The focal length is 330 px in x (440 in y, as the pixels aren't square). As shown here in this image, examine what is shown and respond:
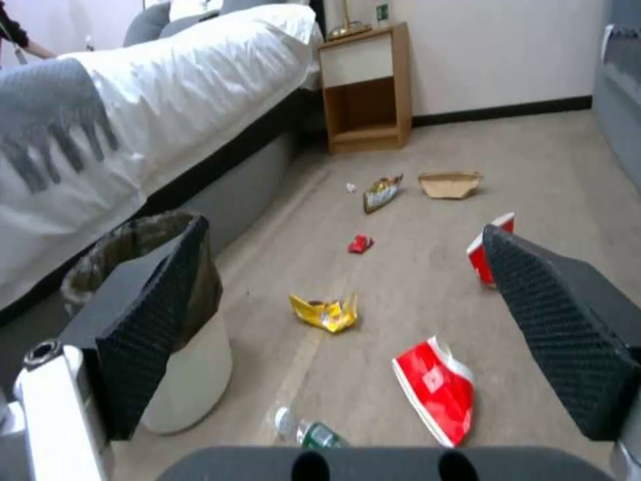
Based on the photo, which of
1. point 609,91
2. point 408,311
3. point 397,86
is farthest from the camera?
point 397,86

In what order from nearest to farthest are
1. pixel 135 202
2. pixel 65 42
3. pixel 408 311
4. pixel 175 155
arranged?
pixel 408 311 < pixel 135 202 < pixel 175 155 < pixel 65 42

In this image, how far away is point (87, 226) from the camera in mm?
747

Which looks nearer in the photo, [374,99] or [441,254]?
[441,254]

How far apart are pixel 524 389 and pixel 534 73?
4.685ft

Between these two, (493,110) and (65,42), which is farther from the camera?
(65,42)

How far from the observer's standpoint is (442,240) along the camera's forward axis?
927 mm

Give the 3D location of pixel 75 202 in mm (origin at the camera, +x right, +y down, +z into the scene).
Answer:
(-540, -64, 715)

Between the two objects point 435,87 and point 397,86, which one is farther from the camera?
point 435,87

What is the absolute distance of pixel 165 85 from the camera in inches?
35.76

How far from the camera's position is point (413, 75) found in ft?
5.726

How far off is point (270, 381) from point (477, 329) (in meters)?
0.425

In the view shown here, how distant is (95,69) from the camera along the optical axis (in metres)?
0.767

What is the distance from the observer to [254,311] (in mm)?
864

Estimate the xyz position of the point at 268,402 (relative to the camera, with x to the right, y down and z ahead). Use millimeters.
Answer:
(-100, 234, 631)

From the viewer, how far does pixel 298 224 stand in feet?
3.977

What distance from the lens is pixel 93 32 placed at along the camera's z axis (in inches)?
102.29

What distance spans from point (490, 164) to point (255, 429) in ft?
3.720

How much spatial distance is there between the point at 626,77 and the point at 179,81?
1272mm

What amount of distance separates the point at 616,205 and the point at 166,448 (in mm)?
1176

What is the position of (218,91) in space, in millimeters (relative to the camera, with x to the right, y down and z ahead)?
(-333, -365, 1068)

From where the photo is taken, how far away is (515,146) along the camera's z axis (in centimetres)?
133.9

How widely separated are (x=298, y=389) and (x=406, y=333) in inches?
9.50
